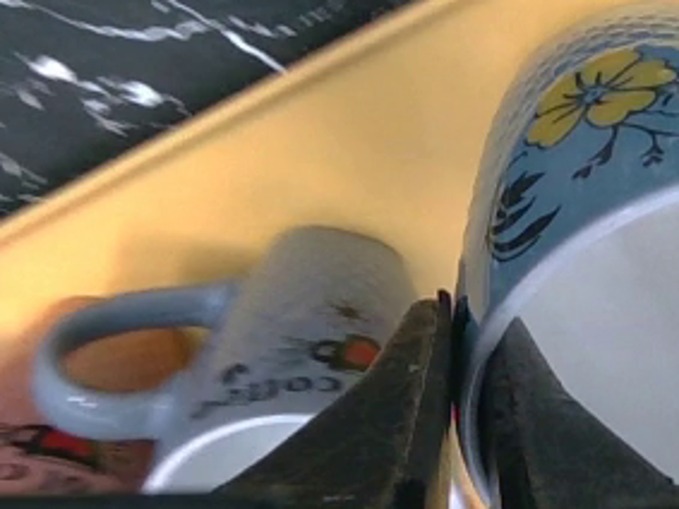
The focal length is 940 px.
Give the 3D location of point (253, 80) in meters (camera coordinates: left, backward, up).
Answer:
(0.022, -0.247, 0.045)

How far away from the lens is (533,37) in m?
0.233

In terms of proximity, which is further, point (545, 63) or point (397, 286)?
point (397, 286)

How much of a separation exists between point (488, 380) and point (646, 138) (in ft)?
0.122

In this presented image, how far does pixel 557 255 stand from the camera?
114 millimetres

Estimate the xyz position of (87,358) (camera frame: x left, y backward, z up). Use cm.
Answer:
(6.0, -24.1, -2.5)

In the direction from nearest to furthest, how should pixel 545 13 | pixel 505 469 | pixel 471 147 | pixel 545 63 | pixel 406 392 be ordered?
pixel 505 469 < pixel 406 392 < pixel 545 63 < pixel 545 13 < pixel 471 147

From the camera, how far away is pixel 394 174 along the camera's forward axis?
0.844 ft

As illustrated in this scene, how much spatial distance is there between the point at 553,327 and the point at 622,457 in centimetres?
8.7

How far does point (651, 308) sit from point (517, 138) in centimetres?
5.3

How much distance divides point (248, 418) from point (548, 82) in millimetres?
88

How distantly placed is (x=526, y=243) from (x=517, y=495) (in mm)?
51

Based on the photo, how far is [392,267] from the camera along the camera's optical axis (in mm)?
254

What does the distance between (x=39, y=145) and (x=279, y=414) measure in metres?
0.115

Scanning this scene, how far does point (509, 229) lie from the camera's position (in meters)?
0.126

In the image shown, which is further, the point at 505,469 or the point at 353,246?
the point at 353,246

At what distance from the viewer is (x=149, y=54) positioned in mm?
245

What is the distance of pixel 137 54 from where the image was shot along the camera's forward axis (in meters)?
0.245

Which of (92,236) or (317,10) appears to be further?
(92,236)

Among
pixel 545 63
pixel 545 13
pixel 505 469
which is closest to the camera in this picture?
pixel 505 469

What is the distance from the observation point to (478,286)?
0.129m

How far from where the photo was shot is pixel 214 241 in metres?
0.271

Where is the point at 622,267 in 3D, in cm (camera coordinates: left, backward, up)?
(-5.5, -17.8, -0.3)
